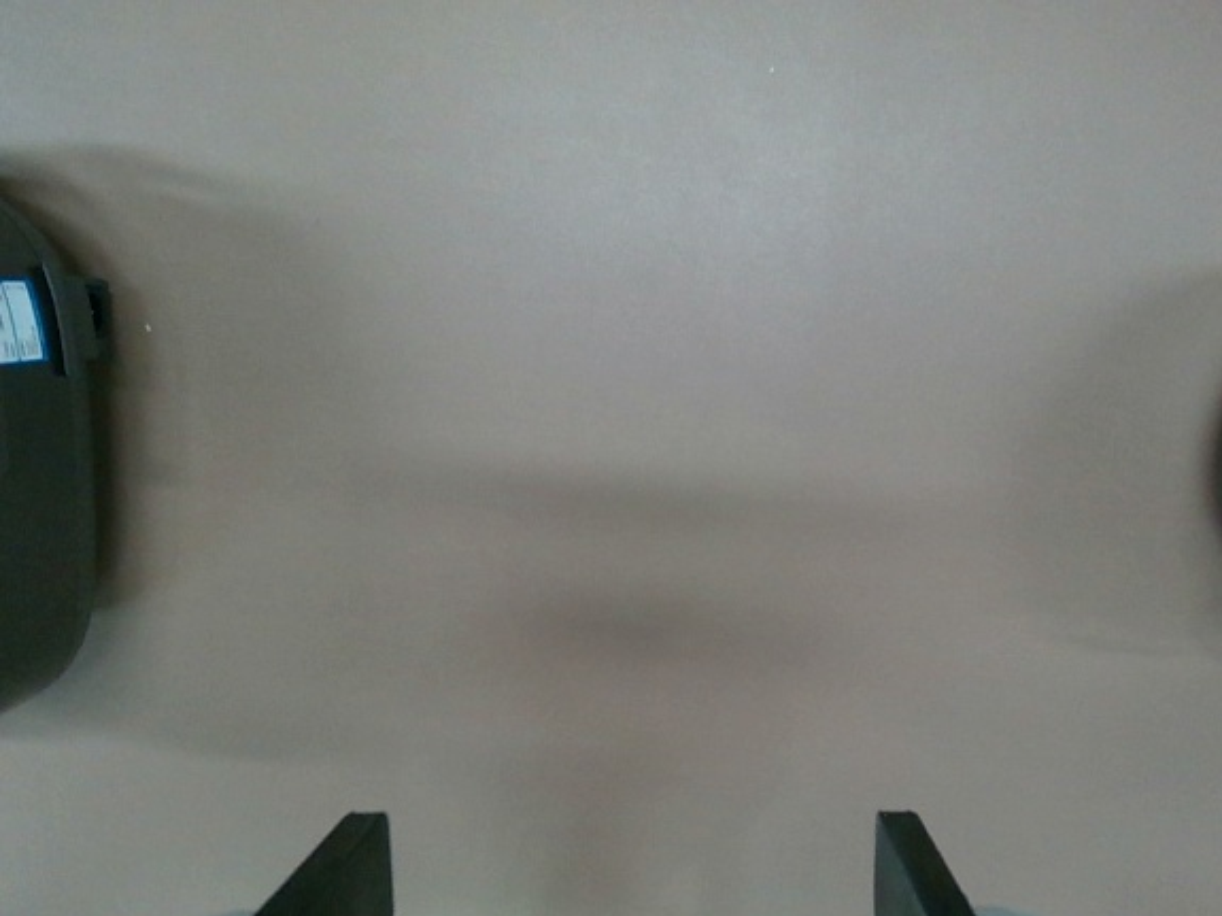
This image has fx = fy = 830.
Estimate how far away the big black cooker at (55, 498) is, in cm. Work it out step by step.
True size ≈ 27.1 cm
Edge pixels: (55, 251), (55, 679)
Apparent size = 679 - 251 = 428 px
Distance = focal length × true size / apparent size = 830 × 27.1 / 428 = 52.6 cm
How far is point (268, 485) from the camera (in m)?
0.573
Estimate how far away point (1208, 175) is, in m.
0.504
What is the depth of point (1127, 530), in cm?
56.8
